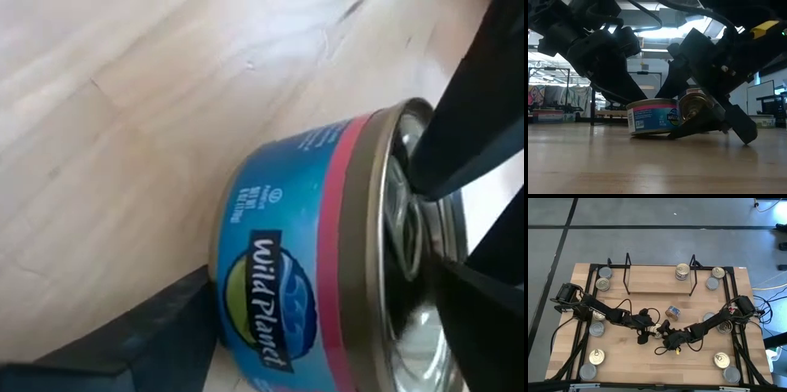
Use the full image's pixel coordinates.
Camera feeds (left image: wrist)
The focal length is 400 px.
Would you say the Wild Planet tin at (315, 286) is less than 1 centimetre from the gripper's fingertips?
No
